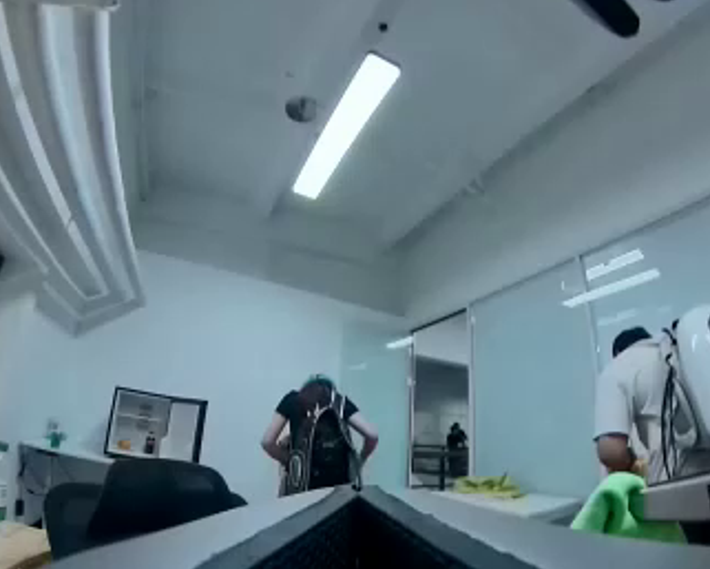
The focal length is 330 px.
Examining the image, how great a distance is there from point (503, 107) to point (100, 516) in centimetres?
323.3

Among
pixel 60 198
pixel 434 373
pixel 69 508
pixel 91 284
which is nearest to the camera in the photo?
pixel 69 508

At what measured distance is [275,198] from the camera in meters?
3.280

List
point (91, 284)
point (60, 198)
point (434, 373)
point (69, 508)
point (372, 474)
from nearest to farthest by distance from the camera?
point (69, 508), point (60, 198), point (91, 284), point (372, 474), point (434, 373)

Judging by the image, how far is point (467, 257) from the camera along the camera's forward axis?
3330 mm

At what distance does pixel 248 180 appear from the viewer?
126.78 inches

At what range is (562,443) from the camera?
6.299 feet

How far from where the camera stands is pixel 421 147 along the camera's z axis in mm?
2904

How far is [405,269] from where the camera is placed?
165.27 inches

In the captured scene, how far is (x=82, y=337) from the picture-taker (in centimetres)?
234.4

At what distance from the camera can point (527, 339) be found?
2.488 m

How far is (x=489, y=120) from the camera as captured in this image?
8.467 feet

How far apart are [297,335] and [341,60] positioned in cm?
238.1

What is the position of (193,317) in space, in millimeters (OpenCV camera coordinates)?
(-1465, 277, 2865)

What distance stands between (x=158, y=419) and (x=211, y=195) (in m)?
2.333

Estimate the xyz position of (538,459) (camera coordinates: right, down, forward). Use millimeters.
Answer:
(1337, 1238, 2028)

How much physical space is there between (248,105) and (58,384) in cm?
267.8

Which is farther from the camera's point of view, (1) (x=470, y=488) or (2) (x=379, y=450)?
(2) (x=379, y=450)

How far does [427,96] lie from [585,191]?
1.420 m

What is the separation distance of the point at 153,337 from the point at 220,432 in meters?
1.007

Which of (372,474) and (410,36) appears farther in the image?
(372,474)

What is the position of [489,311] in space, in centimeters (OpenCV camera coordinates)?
(123.6, 22.6, 293.4)

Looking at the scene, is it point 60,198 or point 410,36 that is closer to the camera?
point 60,198
